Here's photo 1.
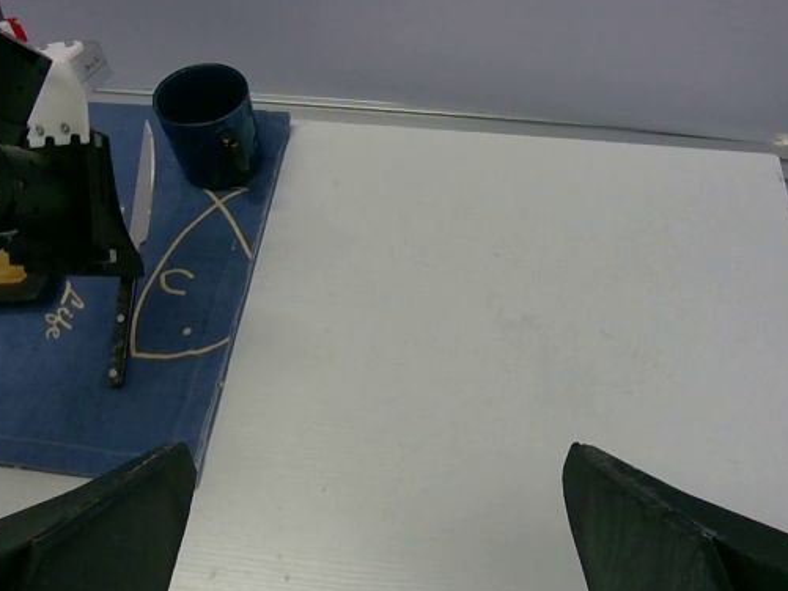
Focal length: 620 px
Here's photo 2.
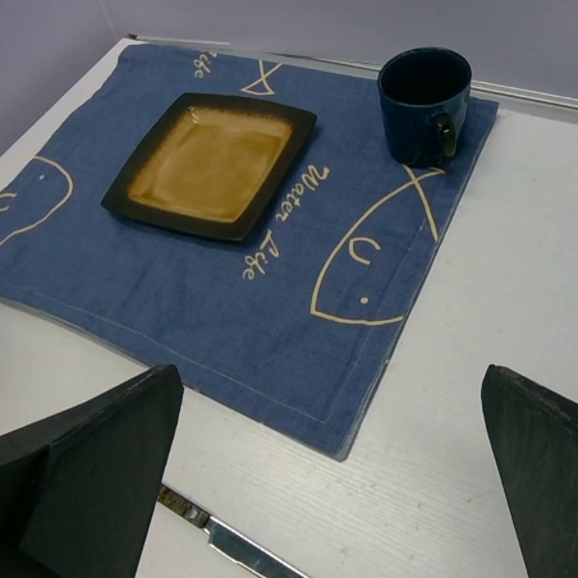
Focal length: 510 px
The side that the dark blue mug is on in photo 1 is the left.
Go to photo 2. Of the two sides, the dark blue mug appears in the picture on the right.
